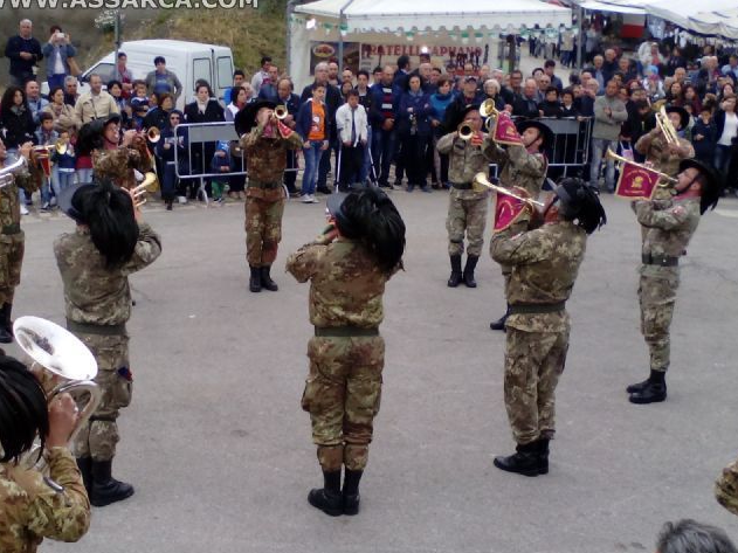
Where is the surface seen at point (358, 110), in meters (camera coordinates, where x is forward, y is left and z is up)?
(15.45, 0.15, 2.38)

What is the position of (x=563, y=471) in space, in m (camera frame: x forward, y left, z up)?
(7.13, -1.29, -1.30)

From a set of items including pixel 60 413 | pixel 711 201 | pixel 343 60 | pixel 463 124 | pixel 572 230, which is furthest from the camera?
pixel 343 60

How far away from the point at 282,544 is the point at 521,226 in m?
2.52

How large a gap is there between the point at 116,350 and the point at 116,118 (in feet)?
12.7

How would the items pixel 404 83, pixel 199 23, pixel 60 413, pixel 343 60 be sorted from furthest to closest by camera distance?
pixel 199 23 > pixel 343 60 > pixel 404 83 > pixel 60 413

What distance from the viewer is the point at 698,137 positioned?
53.9ft

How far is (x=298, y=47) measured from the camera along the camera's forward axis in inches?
803

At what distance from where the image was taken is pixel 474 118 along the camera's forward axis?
11.0 metres

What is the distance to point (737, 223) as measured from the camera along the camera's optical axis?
49.8 ft

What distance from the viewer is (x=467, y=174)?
1100 centimetres

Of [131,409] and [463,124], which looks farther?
[463,124]

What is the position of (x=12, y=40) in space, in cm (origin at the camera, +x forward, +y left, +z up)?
(1731, 579, 384)

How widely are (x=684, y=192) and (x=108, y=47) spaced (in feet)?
73.1

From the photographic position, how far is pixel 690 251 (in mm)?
13320

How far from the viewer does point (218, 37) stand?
27.2m

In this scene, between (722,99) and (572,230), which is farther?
(722,99)

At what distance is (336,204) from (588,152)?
39.7 ft

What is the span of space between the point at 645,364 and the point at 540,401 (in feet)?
8.70

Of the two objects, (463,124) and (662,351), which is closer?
(662,351)

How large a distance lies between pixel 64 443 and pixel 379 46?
58.3 feet

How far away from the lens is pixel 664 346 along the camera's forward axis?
8321 millimetres

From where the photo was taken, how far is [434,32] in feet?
62.3
